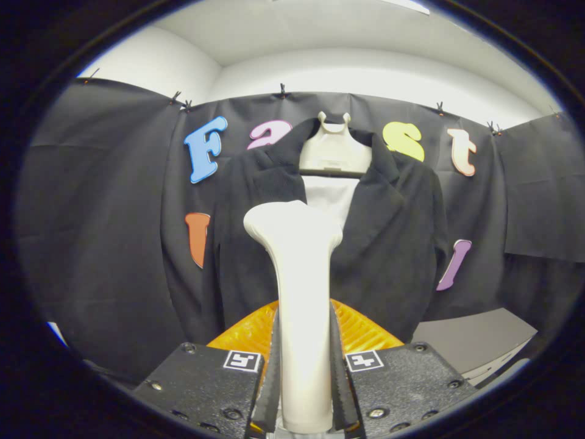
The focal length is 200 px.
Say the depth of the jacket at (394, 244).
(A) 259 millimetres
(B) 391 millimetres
(A)
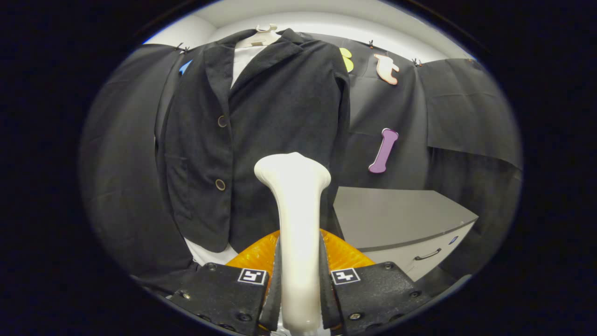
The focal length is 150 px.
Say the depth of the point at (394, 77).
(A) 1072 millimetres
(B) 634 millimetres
(B)
